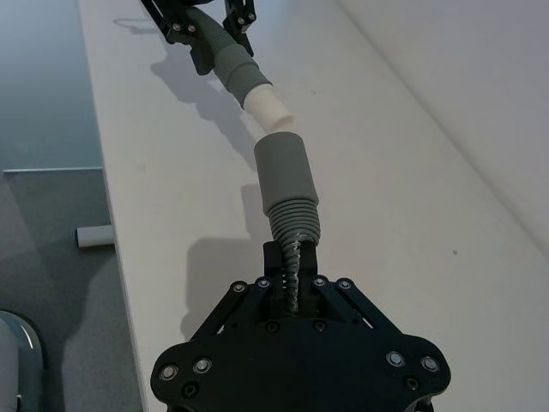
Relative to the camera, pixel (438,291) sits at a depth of 340 mm.
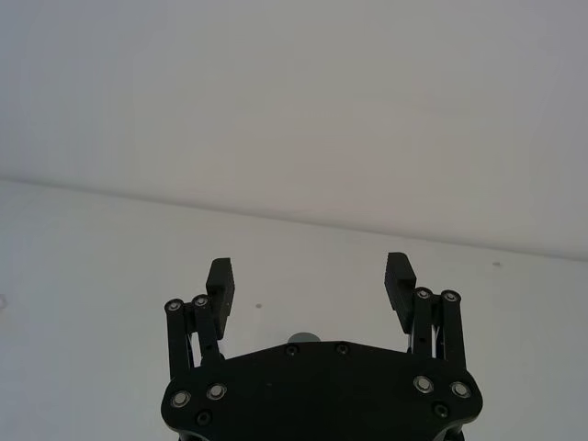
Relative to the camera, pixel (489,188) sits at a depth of 522 mm.
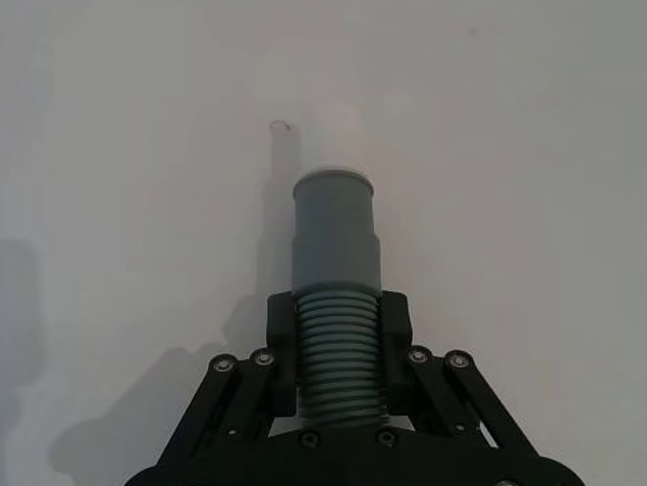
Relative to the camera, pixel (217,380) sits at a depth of 142 mm.
